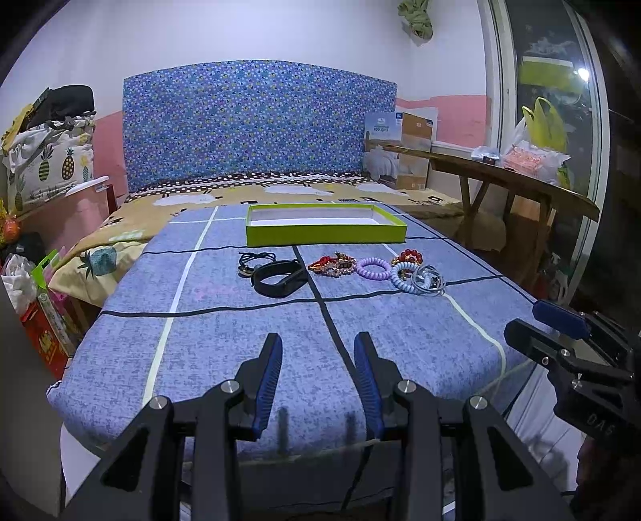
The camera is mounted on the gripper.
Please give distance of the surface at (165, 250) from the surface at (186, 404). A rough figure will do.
Roughly 35 centimeters.
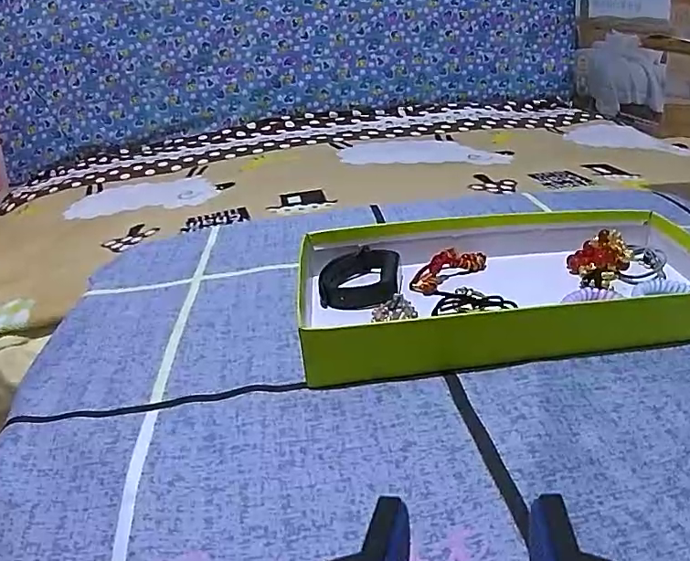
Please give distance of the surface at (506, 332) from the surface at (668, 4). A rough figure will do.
Roughly 129 centimeters.
